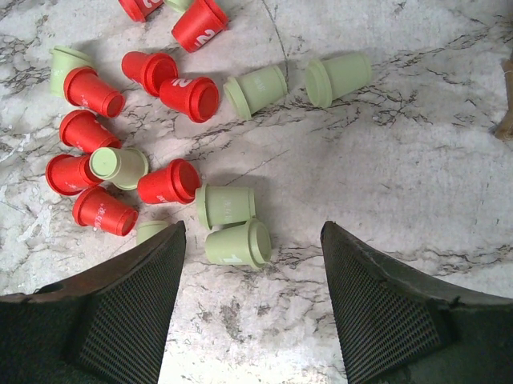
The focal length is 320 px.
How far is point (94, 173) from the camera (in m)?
0.240
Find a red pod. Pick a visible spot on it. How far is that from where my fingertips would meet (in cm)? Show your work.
Where the fingertips would meet: pixel (246, 231), depth ≈ 14.9 cm
Red pod: pixel (97, 210), depth ≈ 25.1 cm
Forward = object depth - fingertip depth = 25.1 - 14.9 = 10.2 cm
Right of the fingertips ≈ -12.3 cm
Down from the fingertips ≈ -0.5 cm
Total distance = √(forward² + right² + down²) = √(10.2² + (-12.3)² + (-0.5)²) = 16.0 cm
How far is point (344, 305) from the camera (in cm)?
11.1
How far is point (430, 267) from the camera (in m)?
0.225
